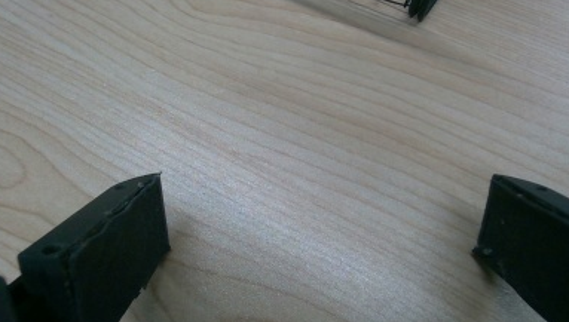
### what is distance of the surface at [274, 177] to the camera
Close to 0.103 m.

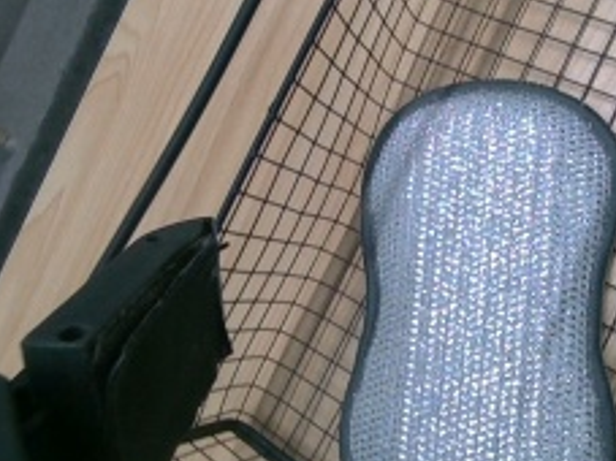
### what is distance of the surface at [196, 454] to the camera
Close to 0.281 m.

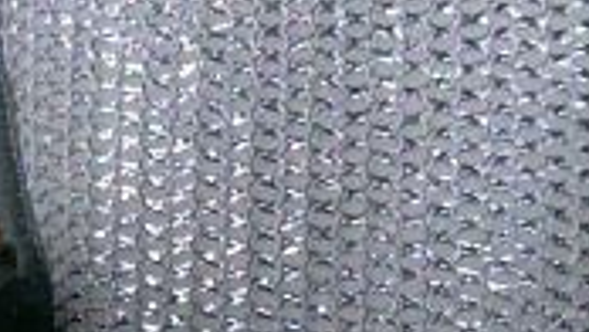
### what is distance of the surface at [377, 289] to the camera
Close to 0.081 m.

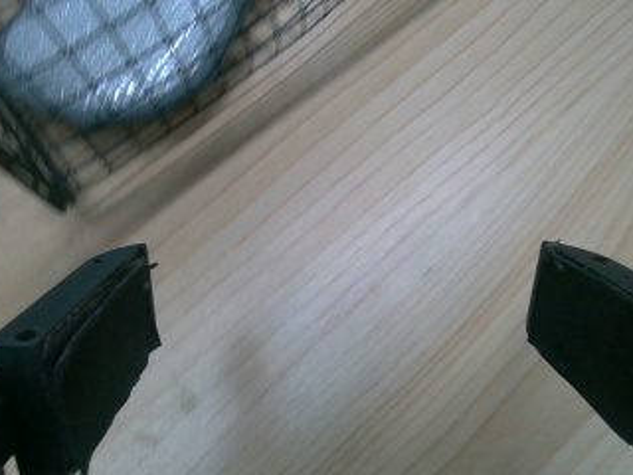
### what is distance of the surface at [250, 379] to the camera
Close to 0.134 m.

